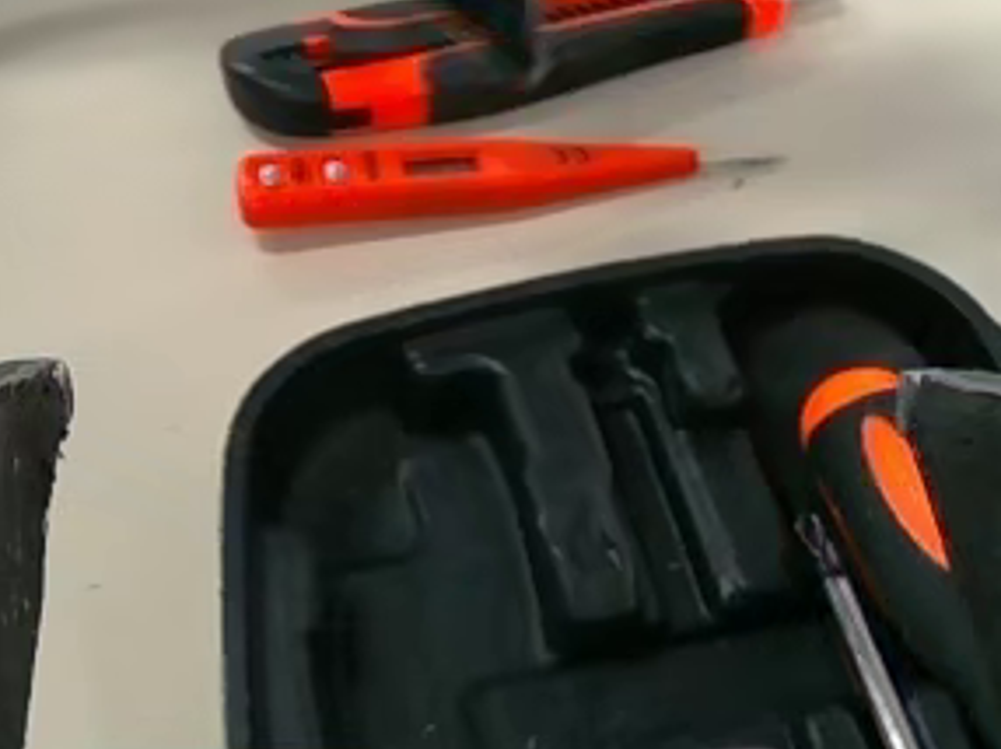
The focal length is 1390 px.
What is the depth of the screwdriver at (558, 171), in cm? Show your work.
Actual span ≈ 13.0 cm
Edge pixels: (238, 193), (769, 157)
Span in the image = √((769 − 238)² + (193 − 157)²) = 532 px
Depth = focal length × actual span / span in the image = 1390 × 13.0 / 532 = 34.0 cm
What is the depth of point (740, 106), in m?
0.354
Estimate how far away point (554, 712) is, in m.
0.230
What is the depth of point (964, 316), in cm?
25.0
